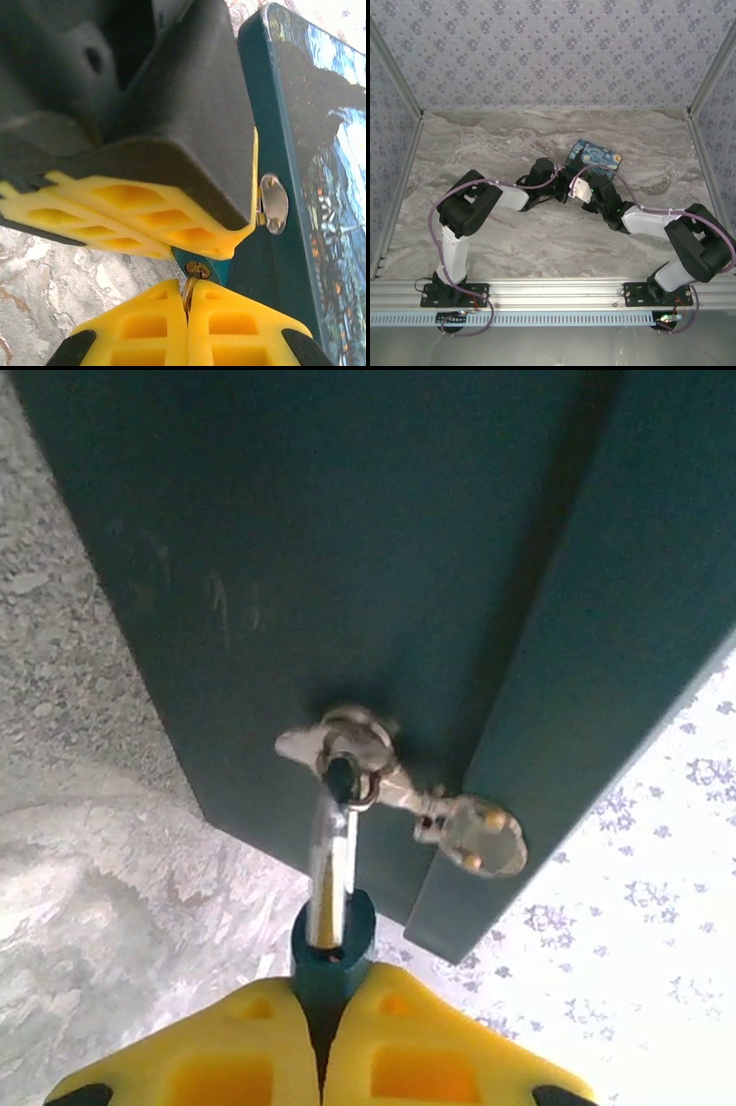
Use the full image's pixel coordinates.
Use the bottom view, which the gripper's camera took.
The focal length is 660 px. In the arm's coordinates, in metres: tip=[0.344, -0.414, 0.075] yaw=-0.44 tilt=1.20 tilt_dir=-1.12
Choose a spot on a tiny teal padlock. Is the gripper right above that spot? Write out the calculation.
Tiny teal padlock: pixel (329, 958)
Going straight down, the gripper lands at: (12, 852)
Error right in the picture ~ 0.006 m
Error up in the picture ~ 0.014 m, ignoring height (the point only appears below the landing spot because of the viewpoint)
Picture right, in the arm's axes = (cos(yaw), sin(yaw)) = (cos(-0.44), sin(-0.44)) = (0.905, -0.426)
Picture up, in the arm's axes = (-sin(yaw), cos(yaw)) = (0.426, 0.905)
Move = error right * picture right + error up * picture up = 0.006 * (0.905, -0.426) + 0.014 * (0.426, 0.905) = (0.011, 0.010) m
Target = tip + move = (0.344, -0.414) + (0.011, 0.010) = (0.355, -0.404) m
Distance to move = sqrt(0.011**2 + 0.010**2) = 0.015 m
Lined up (within 0.02 m)? 0.015 < 0.02, so yes
